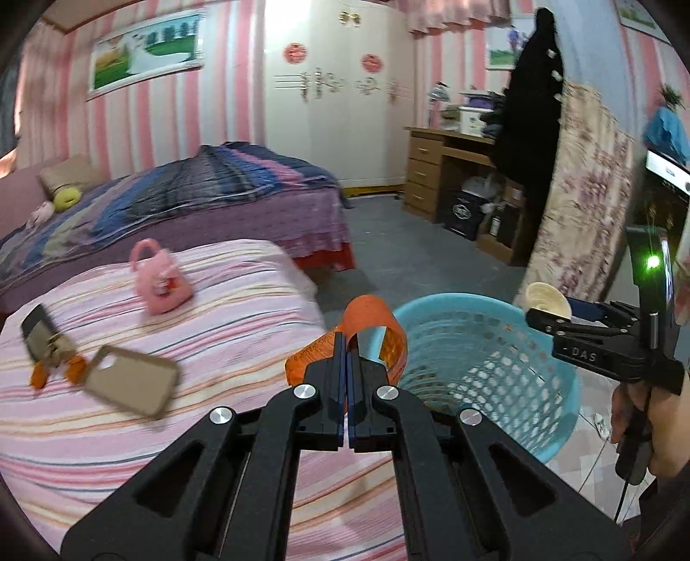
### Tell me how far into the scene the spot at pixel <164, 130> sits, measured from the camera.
1.92 m

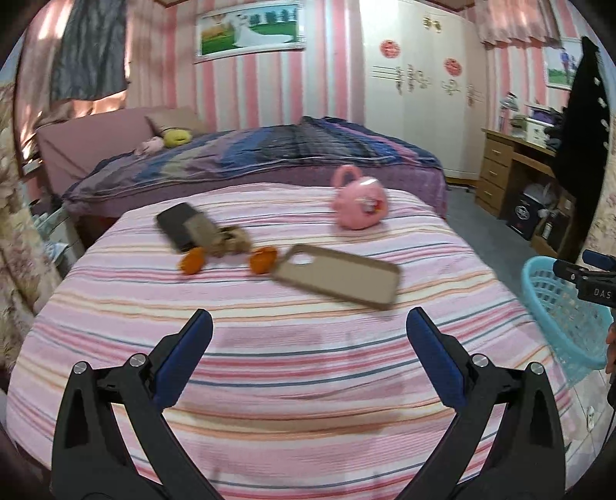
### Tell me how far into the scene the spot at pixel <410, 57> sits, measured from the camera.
1.65 m

